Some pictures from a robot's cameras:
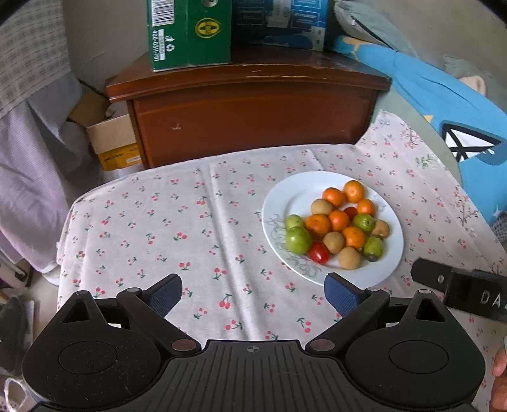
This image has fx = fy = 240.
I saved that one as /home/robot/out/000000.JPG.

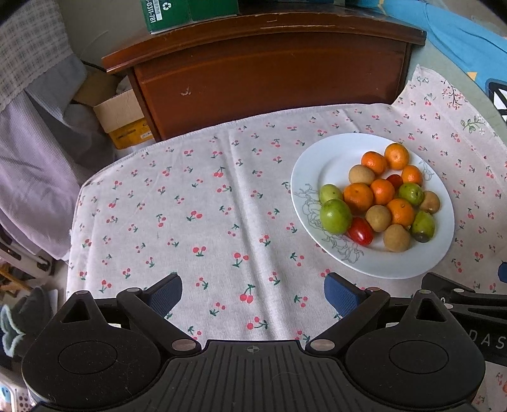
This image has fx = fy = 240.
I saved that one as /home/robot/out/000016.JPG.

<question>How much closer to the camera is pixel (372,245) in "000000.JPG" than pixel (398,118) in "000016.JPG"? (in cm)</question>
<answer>7 cm</answer>
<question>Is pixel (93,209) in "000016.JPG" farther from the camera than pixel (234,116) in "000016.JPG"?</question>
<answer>no</answer>
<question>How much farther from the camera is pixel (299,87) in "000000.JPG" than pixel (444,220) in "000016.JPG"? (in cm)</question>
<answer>14 cm</answer>
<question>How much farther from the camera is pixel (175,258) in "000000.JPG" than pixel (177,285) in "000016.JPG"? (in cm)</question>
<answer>15 cm</answer>
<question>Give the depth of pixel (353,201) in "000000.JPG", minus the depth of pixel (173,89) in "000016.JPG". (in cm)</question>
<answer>5 cm</answer>
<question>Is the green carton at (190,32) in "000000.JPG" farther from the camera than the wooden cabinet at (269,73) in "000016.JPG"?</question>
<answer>no</answer>
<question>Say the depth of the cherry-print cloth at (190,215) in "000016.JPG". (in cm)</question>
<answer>26 cm</answer>
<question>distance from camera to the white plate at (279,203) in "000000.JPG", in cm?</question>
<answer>33 cm</answer>
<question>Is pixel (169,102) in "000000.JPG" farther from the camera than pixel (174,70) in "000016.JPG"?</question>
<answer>yes</answer>
